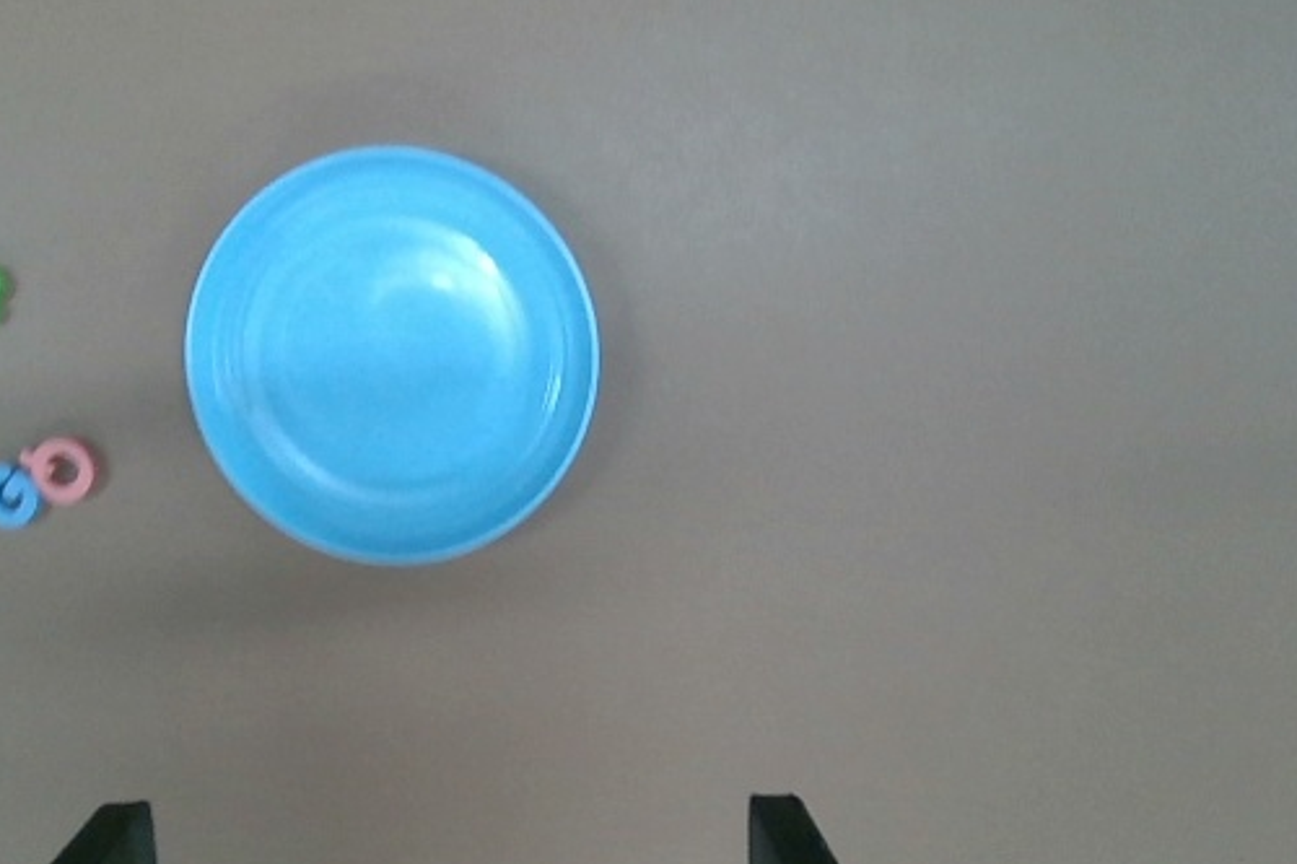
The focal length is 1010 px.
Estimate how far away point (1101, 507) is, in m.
0.506
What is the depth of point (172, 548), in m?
0.524
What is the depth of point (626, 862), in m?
0.547
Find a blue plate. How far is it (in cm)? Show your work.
Position in the image: (392, 354)
Opposite edges: (185, 355), (600, 355)
Apparent span = 600 - 185 = 415 px
Real span ≈ 19.8 cm
Distance from the camera = focal length * real span / apparent span = 1010 * 19.8 / 415 = 48.2 cm
